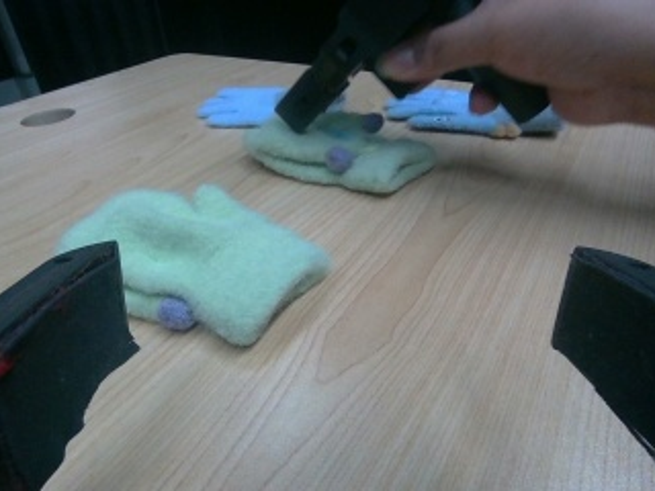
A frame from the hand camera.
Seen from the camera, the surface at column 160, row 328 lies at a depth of 7.1 in.
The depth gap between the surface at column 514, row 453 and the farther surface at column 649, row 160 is 6.2 in.
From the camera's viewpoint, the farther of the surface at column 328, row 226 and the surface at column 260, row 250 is the surface at column 328, row 226.
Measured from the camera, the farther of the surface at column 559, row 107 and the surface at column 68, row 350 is the surface at column 559, row 107.
